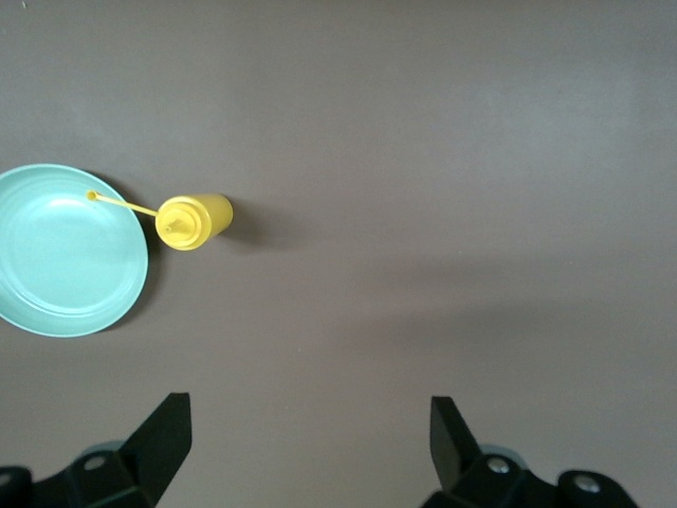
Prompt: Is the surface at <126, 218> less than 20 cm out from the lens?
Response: no

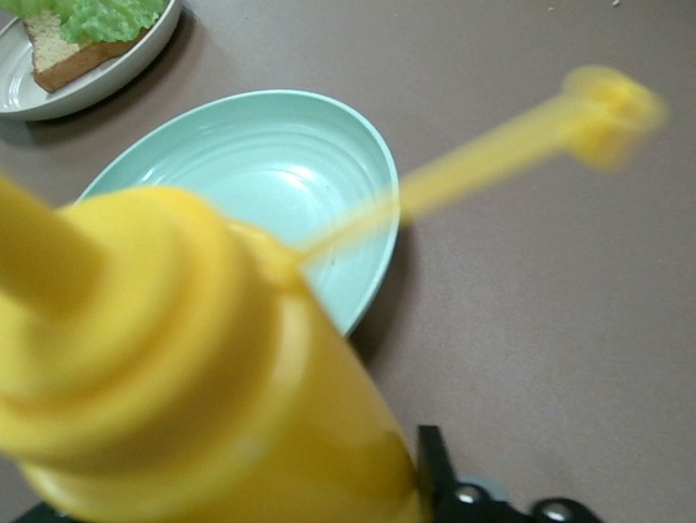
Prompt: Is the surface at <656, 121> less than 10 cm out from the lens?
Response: no

